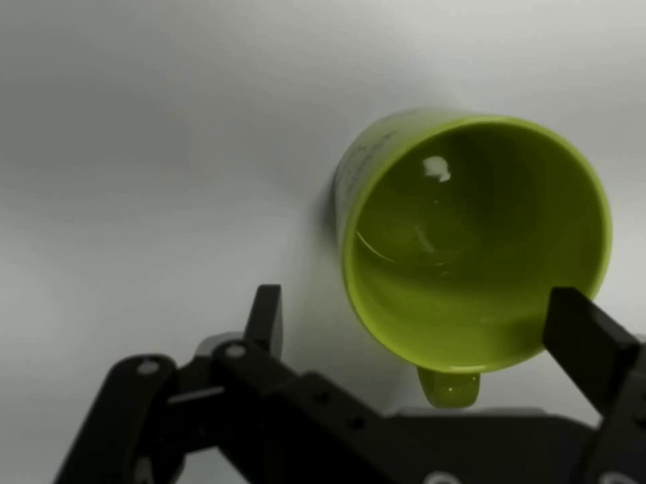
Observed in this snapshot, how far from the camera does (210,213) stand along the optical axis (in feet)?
0.78

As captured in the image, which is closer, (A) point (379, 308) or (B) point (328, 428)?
(B) point (328, 428)

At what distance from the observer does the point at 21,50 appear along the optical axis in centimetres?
21.3

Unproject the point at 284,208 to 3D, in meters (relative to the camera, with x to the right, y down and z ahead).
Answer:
(-0.018, -0.016, 0.238)

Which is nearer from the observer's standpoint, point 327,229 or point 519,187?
point 519,187

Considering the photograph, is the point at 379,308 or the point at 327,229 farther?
the point at 327,229

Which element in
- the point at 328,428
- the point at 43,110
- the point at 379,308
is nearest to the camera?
the point at 328,428

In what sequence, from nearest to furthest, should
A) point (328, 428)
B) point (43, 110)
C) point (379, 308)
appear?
1. point (328, 428)
2. point (379, 308)
3. point (43, 110)

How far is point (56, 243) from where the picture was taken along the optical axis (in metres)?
0.24

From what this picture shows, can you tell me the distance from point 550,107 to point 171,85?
0.17 meters

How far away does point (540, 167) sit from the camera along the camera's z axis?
17.0 centimetres

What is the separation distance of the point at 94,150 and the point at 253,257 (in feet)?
0.29

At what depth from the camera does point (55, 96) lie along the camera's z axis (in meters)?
0.22

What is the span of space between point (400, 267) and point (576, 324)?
10.1 centimetres

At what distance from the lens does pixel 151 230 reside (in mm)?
240

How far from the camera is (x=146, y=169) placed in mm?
230

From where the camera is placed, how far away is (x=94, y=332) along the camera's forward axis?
0.841ft

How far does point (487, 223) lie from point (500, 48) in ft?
0.25

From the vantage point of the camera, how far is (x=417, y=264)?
238 millimetres

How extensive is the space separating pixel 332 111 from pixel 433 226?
0.07 m

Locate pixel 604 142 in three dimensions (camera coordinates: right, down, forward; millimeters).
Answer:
(132, -47, 232)

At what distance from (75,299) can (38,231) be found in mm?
38

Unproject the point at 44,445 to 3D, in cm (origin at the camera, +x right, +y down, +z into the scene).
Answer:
(-15.7, 11.5, 27.8)
